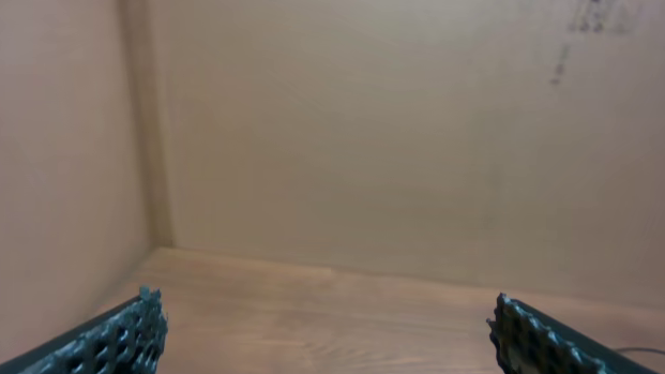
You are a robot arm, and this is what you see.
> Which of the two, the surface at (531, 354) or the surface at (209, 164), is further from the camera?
The surface at (209, 164)
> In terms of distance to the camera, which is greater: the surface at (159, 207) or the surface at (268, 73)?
The surface at (159, 207)
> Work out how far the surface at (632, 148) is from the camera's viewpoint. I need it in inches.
Around 28.9 inches
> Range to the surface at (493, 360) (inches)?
Around 27.6 inches
